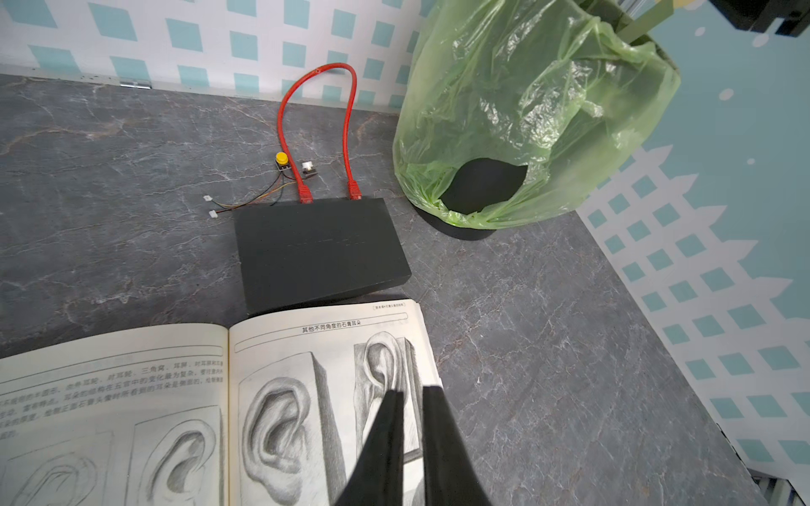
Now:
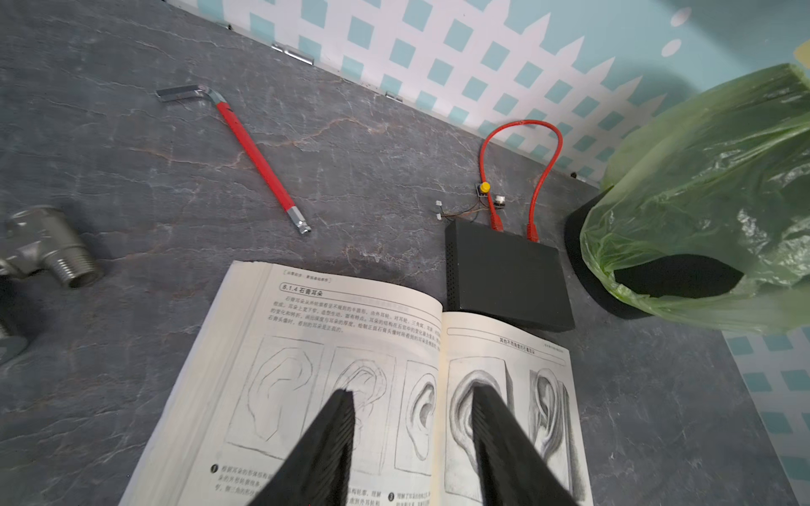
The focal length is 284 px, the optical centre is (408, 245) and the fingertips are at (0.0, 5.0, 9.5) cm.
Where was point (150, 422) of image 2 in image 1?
out of view
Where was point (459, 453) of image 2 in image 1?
[255, 490]
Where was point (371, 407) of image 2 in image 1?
out of view
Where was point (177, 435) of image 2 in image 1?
out of view
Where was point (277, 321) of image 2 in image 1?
out of view
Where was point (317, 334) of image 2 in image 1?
out of view
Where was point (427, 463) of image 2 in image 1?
out of view
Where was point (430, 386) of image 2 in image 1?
[190, 435]
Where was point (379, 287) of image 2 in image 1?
[81, 347]
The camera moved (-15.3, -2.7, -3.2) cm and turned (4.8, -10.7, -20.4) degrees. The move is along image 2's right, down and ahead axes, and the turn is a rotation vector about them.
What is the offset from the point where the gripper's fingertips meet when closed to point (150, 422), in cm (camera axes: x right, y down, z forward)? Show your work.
In image 1: out of view, so can't triangulate
Estimated depth ≈ 18.2 cm
Right of the camera ≈ -16.6 cm
Down from the camera ≈ 10.7 cm
Offset = (right, down, depth) - fingertips = (-16.6, 10.7, 18.2) - (0.0, 5.0, 9.5) = (-16.6, 5.7, 8.7) cm
Would the fingertips close on that exact spot? no
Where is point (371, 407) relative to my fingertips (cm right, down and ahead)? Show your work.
In image 1: out of view, so can't triangulate
Estimated depth ≈ 20.4 cm
Right of the camera ≈ -2.7 cm
Down from the camera ≈ 10.9 cm
Offset = (right, down, depth) - fingertips = (-2.7, 10.9, 20.4) - (0.0, 5.0, 9.5) = (-2.7, 5.9, 10.9) cm
Would the fingertips close on that exact spot? no
